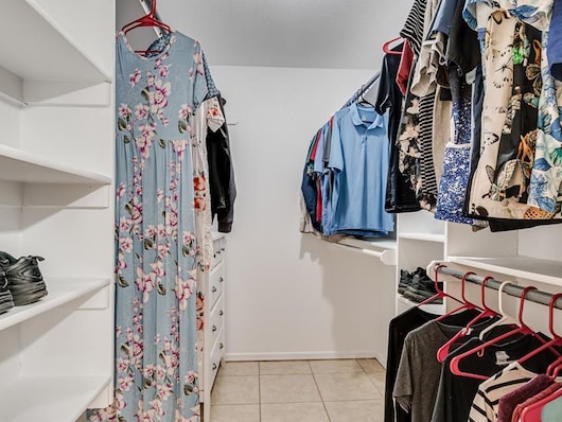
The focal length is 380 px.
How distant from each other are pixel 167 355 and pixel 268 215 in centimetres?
163

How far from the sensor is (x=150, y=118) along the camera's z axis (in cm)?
149

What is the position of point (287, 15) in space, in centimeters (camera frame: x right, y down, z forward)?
(4, -113, 222)

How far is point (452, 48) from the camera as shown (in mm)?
871

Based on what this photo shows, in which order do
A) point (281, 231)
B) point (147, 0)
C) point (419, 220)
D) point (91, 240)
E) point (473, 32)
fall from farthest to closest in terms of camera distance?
point (281, 231) > point (419, 220) > point (147, 0) > point (91, 240) > point (473, 32)

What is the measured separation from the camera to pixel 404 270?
5.91 ft

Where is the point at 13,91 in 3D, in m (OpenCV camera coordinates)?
(-0.87, -0.39, 1.21)

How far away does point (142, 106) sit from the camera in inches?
58.9

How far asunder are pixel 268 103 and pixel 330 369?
6.74 ft

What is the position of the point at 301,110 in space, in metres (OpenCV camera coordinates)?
(0.16, -0.78, 2.98)

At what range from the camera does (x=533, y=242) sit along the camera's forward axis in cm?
126

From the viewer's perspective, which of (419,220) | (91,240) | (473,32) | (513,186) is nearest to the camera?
(513,186)

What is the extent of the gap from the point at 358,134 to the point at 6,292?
186 centimetres

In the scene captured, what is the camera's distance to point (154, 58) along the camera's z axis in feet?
4.95

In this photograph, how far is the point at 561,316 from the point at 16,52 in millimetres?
1742

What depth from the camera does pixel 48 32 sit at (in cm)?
96

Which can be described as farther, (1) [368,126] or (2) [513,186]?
(1) [368,126]

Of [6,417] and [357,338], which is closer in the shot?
[6,417]

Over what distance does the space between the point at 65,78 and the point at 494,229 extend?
136 centimetres

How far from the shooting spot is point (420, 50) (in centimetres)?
109

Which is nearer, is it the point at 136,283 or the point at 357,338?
the point at 136,283

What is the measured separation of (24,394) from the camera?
1.09 metres

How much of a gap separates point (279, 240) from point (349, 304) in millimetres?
756
